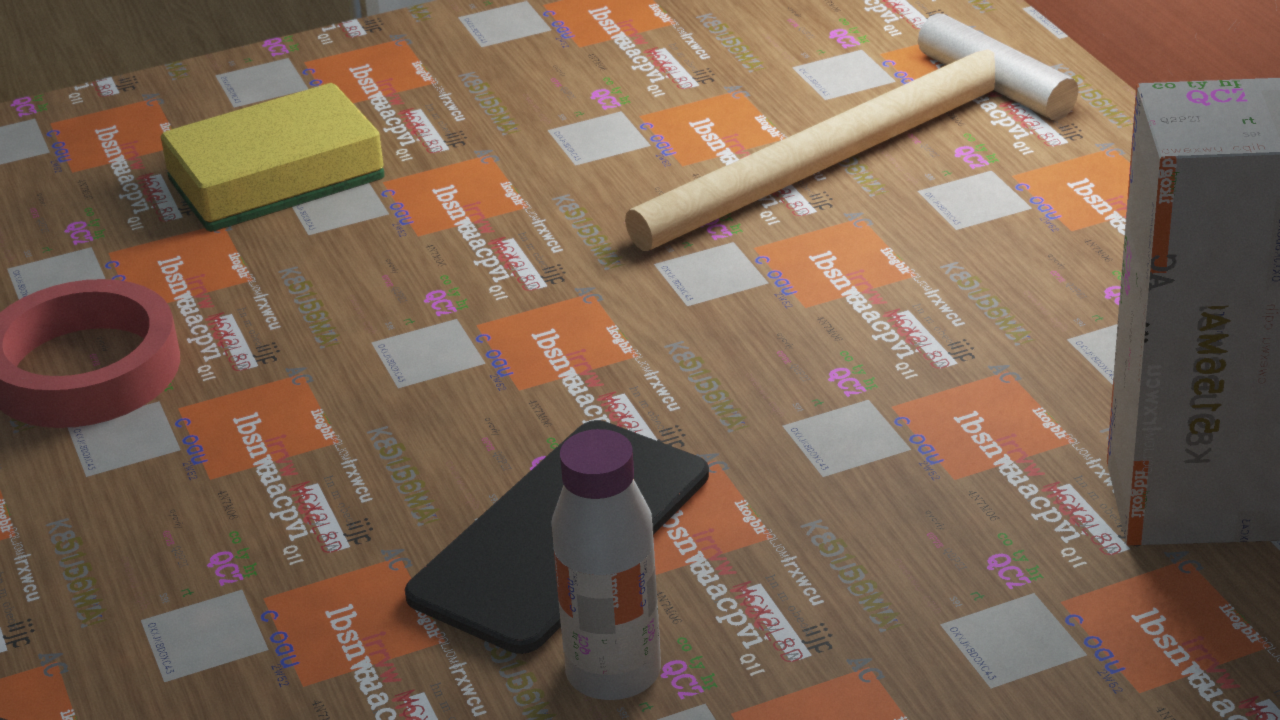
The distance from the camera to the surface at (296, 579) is 1.1 m.
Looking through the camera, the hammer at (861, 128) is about 1.4 m away.
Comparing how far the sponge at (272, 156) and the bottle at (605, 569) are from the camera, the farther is the sponge.
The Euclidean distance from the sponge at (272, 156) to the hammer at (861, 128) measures 0.3 m.
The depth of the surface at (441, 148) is 1.4 m.
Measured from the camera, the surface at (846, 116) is 1.4 m away.
